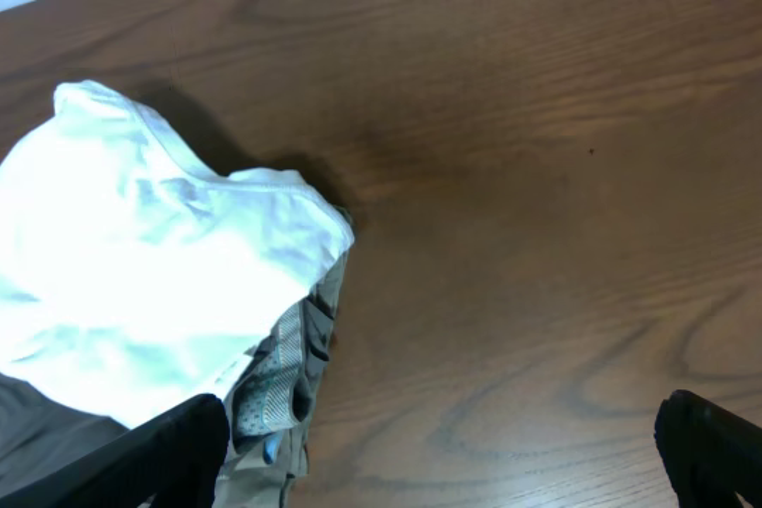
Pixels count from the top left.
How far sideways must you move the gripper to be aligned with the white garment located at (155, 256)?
Left by 19.7 centimeters
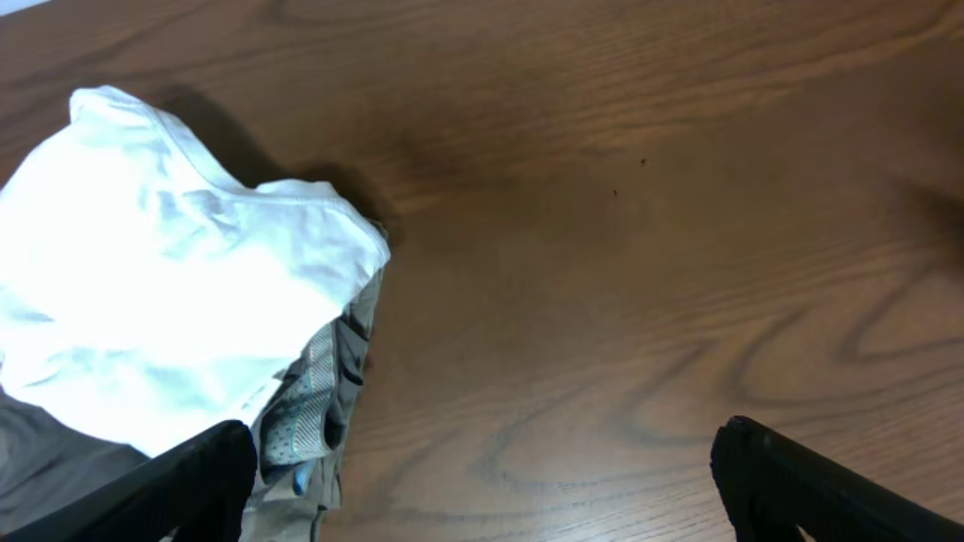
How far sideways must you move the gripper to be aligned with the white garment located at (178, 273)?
Left by 19.7 centimeters
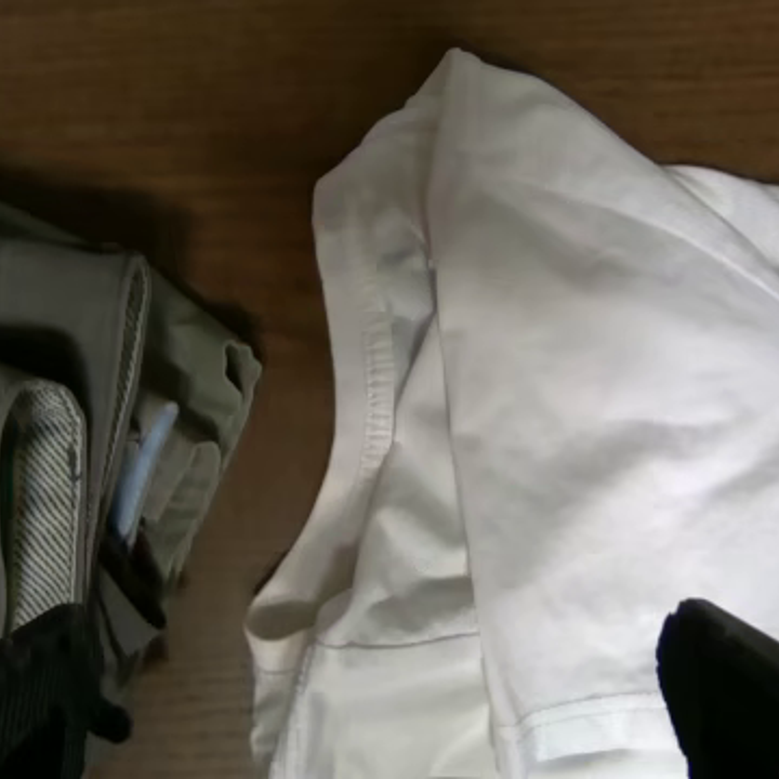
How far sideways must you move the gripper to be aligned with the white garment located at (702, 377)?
Right by 11.4 centimeters
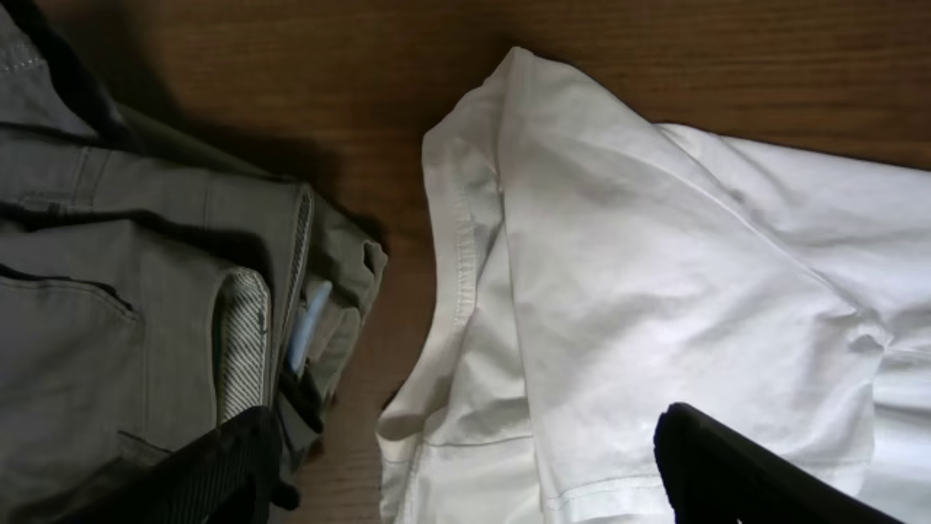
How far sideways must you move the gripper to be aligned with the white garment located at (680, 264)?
Right by 11.2 centimeters
